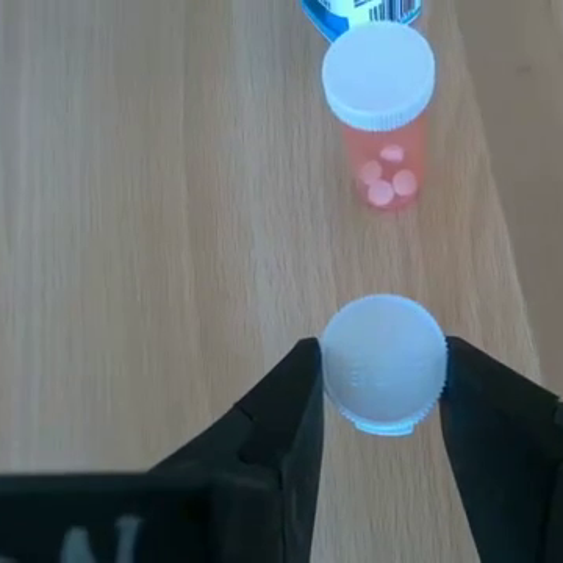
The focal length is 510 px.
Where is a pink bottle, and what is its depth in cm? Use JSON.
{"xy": [379, 68], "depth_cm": 11.9}
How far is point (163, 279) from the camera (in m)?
0.182
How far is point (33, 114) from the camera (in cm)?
20.9
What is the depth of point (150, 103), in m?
0.202
